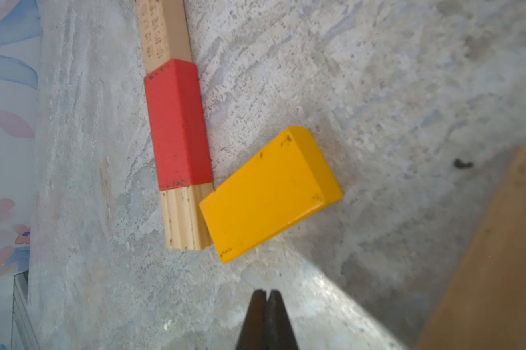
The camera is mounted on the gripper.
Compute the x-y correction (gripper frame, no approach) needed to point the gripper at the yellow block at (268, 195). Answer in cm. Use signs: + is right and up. -0.1, 2.9
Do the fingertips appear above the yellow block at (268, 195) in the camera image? no
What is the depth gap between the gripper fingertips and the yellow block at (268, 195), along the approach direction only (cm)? 2.1
